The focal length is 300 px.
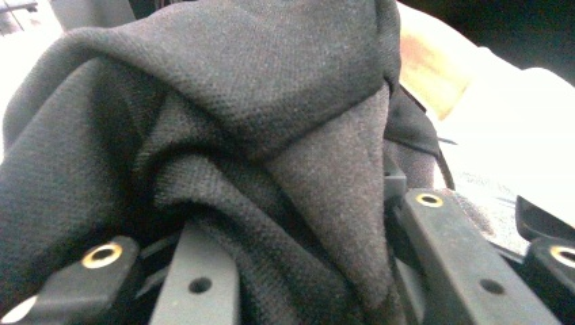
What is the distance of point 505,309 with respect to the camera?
0.154 feet

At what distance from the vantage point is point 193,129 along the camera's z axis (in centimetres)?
6.1

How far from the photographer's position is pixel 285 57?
0.067m

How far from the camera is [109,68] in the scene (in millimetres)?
64

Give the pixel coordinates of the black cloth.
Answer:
(258, 102)
